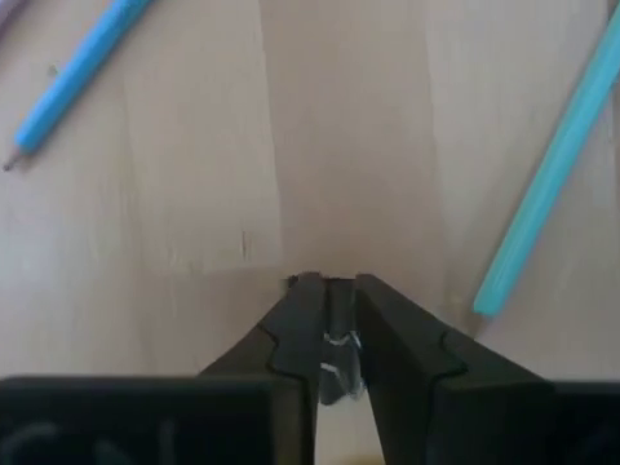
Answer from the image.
the small binder clip seen at (336,348) vertical misalignment, end effector frame (cm) ... 1.8 down
distance from camera to the small binder clip seen at (336,348) (cm) ... 12.1
